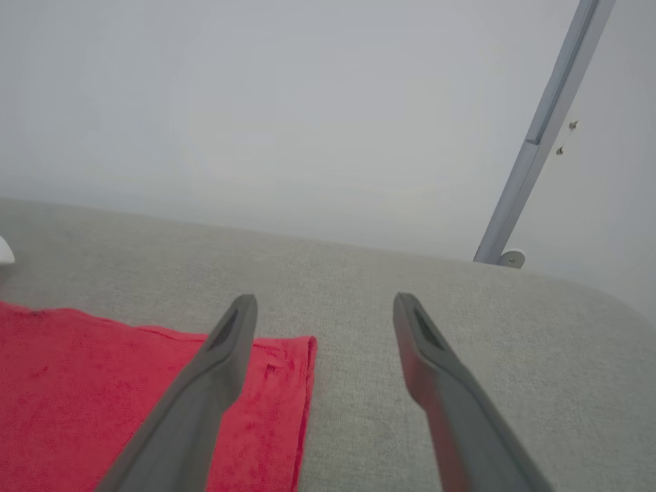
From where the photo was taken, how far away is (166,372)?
0.228m

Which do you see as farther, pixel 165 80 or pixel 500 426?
pixel 165 80

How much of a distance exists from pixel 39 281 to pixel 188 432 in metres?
0.326

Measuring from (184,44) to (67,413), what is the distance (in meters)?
0.438

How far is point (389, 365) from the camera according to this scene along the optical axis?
256 millimetres

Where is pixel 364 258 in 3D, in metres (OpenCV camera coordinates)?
(0.041, 0.015, 0.375)

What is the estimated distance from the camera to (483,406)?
0.068 metres

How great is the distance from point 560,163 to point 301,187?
0.406 m

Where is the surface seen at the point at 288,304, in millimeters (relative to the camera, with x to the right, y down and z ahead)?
(-35, 52, 298)

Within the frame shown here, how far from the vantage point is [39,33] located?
0.428 m

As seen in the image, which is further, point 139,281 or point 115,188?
point 115,188

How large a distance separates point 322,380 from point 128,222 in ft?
0.993

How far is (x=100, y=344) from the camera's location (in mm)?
239

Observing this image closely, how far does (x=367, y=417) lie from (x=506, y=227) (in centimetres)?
48.4

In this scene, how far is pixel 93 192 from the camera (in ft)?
1.851

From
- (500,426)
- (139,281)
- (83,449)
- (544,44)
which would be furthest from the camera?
(544,44)

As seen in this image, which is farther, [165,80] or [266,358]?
[165,80]

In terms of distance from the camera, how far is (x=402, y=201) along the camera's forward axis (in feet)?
1.775

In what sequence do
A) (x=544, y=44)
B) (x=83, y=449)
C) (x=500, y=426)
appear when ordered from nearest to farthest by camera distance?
(x=500, y=426)
(x=83, y=449)
(x=544, y=44)

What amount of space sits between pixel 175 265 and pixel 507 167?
1.541 ft

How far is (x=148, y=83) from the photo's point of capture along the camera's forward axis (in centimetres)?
46.6

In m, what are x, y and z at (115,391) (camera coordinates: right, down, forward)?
(-0.139, 0.095, 0.214)

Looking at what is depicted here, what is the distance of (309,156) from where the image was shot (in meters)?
0.512
